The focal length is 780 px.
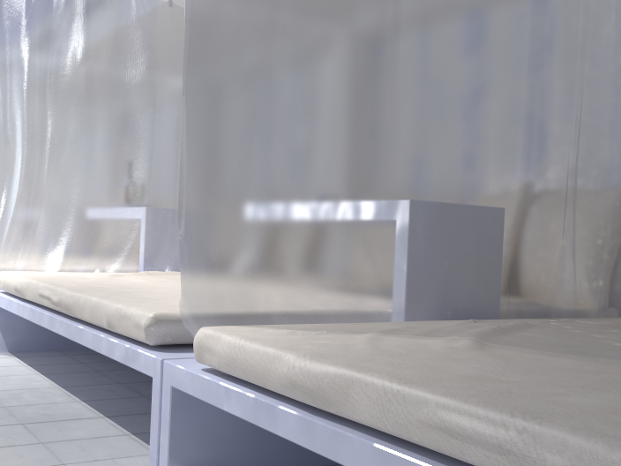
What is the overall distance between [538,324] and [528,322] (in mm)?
60

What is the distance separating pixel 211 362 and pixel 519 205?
1353mm

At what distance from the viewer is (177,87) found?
14.2 ft

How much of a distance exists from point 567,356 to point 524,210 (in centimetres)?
114

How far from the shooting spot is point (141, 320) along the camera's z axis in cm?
208

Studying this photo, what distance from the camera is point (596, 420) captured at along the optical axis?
97 cm

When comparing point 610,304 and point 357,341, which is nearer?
point 357,341

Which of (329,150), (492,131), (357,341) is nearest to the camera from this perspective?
(357,341)

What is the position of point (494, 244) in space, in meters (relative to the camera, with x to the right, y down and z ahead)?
(0.60, 0.04, 2.55)

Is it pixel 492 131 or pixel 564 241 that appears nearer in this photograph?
pixel 492 131

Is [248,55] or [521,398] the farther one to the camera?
[248,55]

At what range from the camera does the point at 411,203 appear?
2.35m

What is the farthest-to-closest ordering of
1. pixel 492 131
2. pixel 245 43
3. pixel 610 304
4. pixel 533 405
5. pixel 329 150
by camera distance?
1. pixel 610 304
2. pixel 492 131
3. pixel 329 150
4. pixel 245 43
5. pixel 533 405

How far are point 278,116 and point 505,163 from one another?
877mm

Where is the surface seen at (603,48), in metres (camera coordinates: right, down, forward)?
(1.04, -0.65, 2.78)

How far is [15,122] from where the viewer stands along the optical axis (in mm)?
3866

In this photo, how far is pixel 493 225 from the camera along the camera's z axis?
8.37 ft

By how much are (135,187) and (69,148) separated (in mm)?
390

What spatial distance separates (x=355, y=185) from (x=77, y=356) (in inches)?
83.2

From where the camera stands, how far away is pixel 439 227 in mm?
2380

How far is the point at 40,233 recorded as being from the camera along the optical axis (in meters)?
3.92

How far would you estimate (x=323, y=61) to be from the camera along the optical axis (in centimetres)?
215

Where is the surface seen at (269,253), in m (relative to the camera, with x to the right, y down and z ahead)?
(-0.11, 0.06, 2.07)
